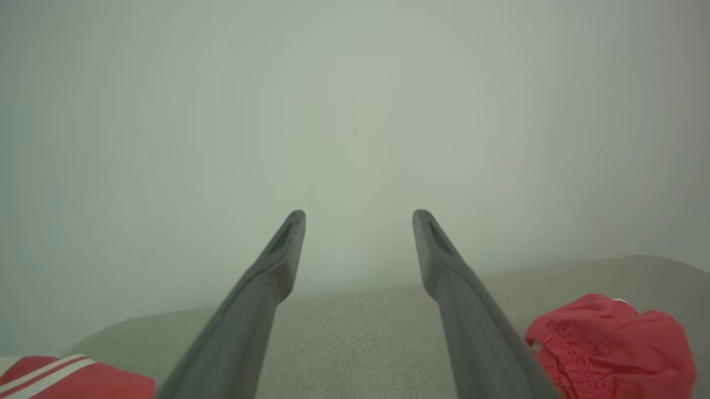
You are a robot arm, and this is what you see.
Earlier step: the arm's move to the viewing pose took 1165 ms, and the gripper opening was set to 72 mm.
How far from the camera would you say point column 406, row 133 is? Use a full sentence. From where the picture was taken, point column 406, row 133 is about 50.9 centimetres away.
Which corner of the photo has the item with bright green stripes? The striped item is in the lower left corner, but its stripes are white, not green.
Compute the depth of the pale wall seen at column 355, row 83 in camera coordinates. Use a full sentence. From the viewpoint of this photo, the pale wall seen at column 355, row 83 is 47.1 centimetres away.
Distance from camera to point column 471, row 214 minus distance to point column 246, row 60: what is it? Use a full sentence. In this image, point column 471, row 214 is behind point column 246, row 60 by roughly 14.3 centimetres.
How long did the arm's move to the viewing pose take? 1165 ms
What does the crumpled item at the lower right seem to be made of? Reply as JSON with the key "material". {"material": "fabric"}
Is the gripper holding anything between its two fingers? No, there is nothing held between the gripper's fingers.
